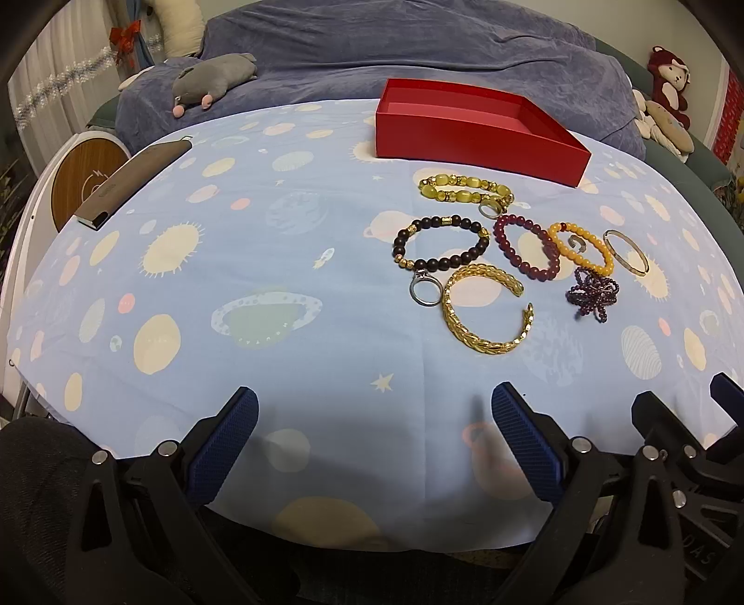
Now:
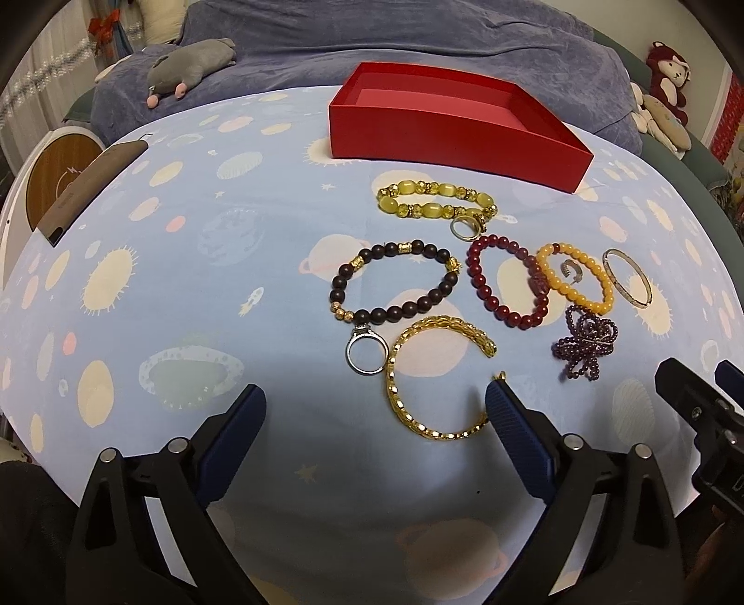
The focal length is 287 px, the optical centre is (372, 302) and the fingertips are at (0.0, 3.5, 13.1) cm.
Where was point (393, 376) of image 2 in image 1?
[450, 302]
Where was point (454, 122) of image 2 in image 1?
[475, 129]
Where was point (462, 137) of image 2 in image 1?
[481, 141]
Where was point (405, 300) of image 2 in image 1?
[452, 254]
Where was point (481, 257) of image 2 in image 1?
[505, 229]
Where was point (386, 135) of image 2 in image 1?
[421, 139]
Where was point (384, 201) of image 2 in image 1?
[425, 188]
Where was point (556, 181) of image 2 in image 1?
[561, 177]
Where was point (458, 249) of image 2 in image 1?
[486, 223]
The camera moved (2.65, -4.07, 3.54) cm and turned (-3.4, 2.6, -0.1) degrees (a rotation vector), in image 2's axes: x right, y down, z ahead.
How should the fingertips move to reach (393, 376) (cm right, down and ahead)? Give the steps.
Match in image 1: (450, 302)
Lens distortion: small
Without the rotation = (450, 302) rotated by (3.4, -2.6, 0.1) degrees = (436, 285)
Disparity in y = 285 - 376 = -91 px
Pixels from centre = 285 - 302 = -17 px
Depth = (focal length · move down - pixels from centre · move ahead) / disparity = (287 · (-4.07) - (-17) · 3.54) / (-91) = (-1168.09 - (-60.18)) / (-91) = -1107.91 / (-91) = 12.2 cm
Right of the camera = (x - centre x) · depth / focal length = (393 - 372) · 12.2 / 287 = 0.9 cm
Down from the camera = (y - centre y) · depth / focal length = (376 - 302) · 12.2 / 287 = 3.1 cm
From the fingertips = (right, down, depth) - fingertips = (0.9, 3.1, 12.2) - (0.0, 3.5, 13.1) = (0.9, -0.4, -0.9) cm
Between the fingers? yes
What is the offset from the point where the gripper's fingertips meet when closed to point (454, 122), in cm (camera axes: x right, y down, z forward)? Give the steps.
Match in image 1: (475, 129)
Lens distortion: too large to triangulate
Depth ≈ 18.6 cm
Right of the camera ≈ 6.4 cm
Down from the camera ≈ -14.1 cm
From the fingertips = (right, down, depth) - fingertips = (6.4, -14.1, 18.6) - (0.0, 3.5, 13.1) = (6.4, -17.6, 5.5) cm
Between the fingers? no
